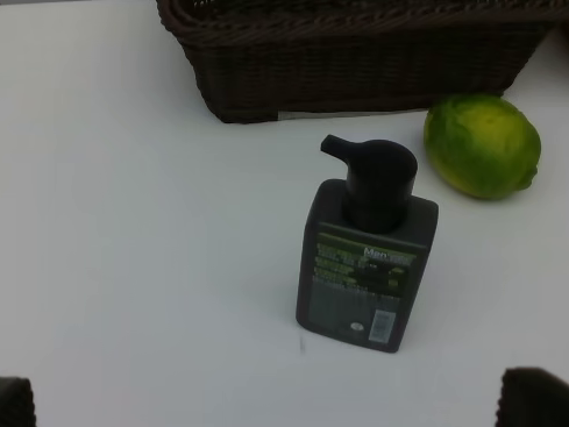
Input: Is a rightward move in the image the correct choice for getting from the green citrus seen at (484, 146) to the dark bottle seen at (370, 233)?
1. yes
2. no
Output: 2. no
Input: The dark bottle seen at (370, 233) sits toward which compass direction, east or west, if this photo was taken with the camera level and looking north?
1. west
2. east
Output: 2. east
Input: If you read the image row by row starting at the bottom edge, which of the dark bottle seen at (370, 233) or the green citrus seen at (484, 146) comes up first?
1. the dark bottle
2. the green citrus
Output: 1. the dark bottle
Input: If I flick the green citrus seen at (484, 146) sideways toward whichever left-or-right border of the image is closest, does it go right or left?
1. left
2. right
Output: 2. right
